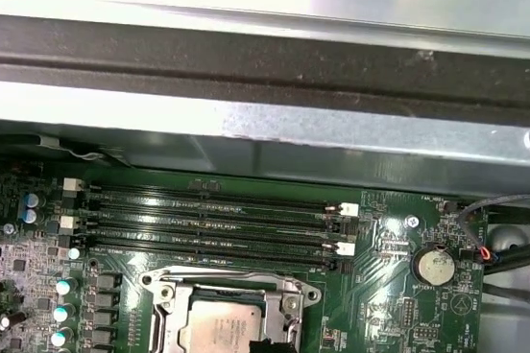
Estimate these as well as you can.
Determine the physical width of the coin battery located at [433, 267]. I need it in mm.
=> ~24 millimeters
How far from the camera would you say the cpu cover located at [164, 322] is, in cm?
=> ~21.1 centimeters
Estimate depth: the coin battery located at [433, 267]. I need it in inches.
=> ~8.2 inches
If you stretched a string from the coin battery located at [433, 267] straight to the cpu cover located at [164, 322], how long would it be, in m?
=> ~0.152 meters
